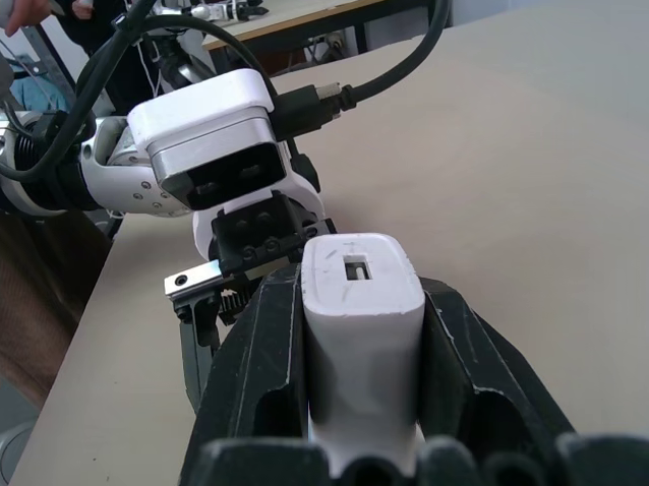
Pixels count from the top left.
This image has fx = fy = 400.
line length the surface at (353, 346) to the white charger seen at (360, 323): 5 millimetres
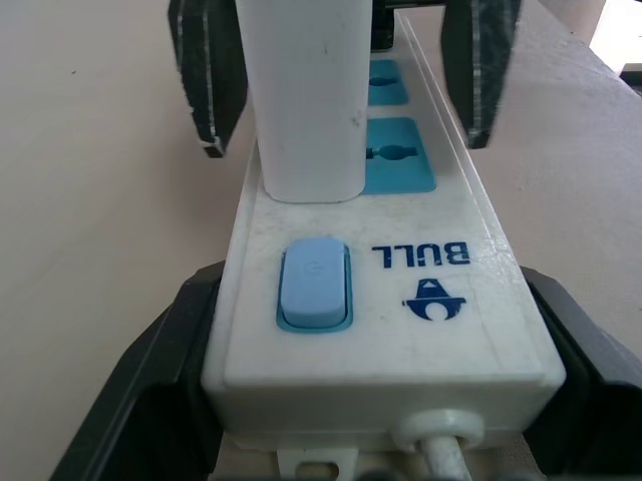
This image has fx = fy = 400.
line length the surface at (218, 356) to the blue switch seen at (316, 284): 20 millimetres
